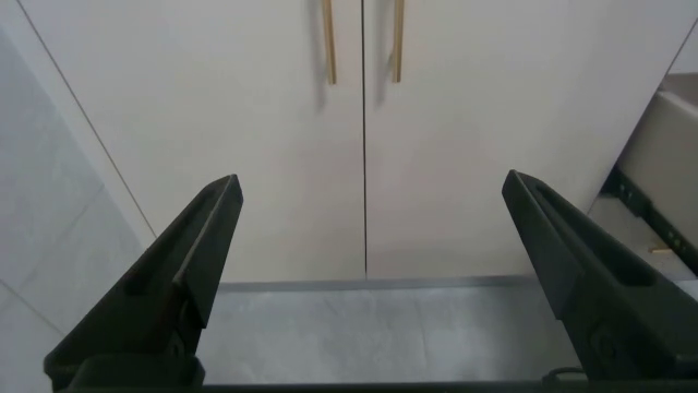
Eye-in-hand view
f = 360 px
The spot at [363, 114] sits 466 mm from the camera.
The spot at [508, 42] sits 400 mm from the camera.
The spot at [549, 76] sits 427 mm from the camera.
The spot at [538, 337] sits 703 mm from the camera.
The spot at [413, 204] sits 567 mm from the camera.
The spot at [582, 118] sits 466 mm from the camera.
